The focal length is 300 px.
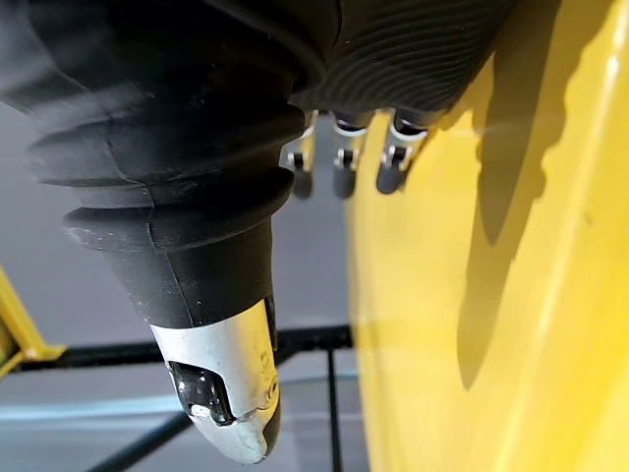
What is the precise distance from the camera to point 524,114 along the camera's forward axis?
9.0 cm

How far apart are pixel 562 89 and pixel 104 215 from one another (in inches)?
4.61

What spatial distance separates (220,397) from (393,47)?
105 mm

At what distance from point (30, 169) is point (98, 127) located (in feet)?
0.08

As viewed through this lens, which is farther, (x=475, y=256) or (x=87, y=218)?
(x=475, y=256)

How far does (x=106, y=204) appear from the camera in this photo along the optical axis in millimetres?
64

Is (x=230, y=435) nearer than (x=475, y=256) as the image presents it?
Yes

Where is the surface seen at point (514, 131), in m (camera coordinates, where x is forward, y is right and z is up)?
(0.095, 0.066, 0.037)

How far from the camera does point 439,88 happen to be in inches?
3.73

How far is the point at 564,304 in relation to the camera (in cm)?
9.5

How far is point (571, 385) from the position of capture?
0.10 meters

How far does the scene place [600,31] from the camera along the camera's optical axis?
0.07 m

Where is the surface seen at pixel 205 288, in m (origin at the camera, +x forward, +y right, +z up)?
(0.072, -0.025, -0.010)

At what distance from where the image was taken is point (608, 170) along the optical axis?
69 mm

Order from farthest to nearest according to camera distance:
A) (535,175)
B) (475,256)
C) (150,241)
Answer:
(475,256)
(535,175)
(150,241)

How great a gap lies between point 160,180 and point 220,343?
0.04m

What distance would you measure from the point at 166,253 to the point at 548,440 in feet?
0.48

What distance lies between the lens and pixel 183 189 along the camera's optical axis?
62mm

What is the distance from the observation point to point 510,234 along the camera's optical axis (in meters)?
0.10

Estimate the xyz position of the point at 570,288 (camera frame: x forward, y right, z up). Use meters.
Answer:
(0.091, 0.081, -0.013)

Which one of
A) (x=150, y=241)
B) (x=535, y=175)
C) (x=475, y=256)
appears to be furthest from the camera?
(x=475, y=256)

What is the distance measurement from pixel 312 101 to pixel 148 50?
0.06 metres

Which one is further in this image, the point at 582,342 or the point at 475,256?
the point at 475,256
